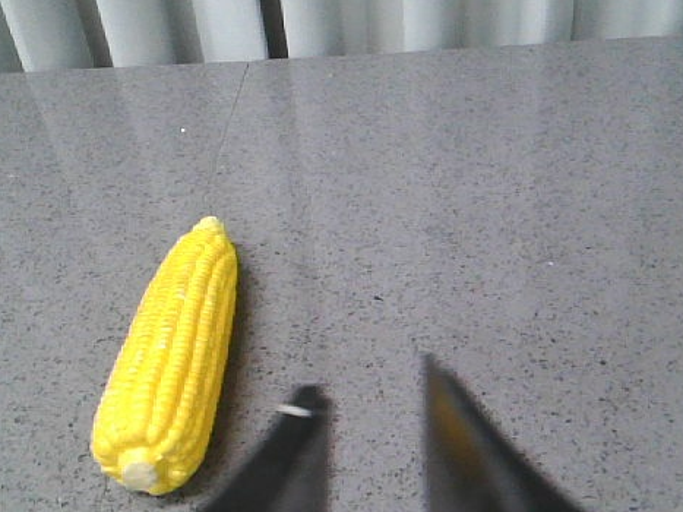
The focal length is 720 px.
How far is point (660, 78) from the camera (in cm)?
61.7
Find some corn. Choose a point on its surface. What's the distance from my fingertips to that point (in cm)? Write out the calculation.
Where the fingertips would meet: at (385, 435), depth ≈ 11.7 cm
Corn: at (152, 429), depth ≈ 29.3 cm
Forward = object depth - fingertip depth = 29.3 - 11.7 = 17.6 cm
Right of the fingertips ≈ -9.0 cm
Down from the fingertips ≈ 4.6 cm
Straight-line distance = √(forward² + right² + down²) = √(17.6² + (-9.0)² + 4.6²) = 20.3 cm
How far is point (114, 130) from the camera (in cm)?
60.3
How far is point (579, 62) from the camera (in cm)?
65.5
